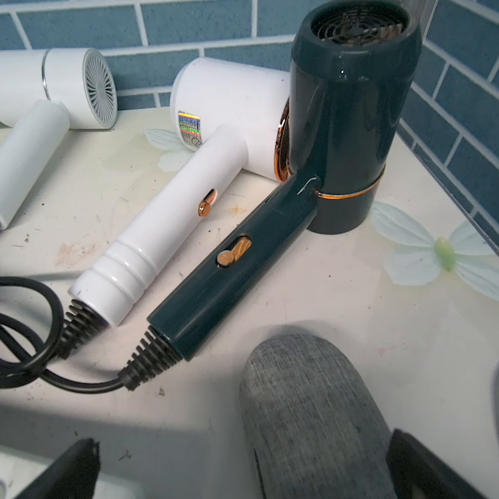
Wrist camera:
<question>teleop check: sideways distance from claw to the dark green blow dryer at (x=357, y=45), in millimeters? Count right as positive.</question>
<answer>57</answer>
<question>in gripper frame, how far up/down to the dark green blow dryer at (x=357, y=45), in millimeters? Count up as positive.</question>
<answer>116</answer>
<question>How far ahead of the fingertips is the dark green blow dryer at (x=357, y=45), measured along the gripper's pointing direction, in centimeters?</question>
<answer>11.3</answer>
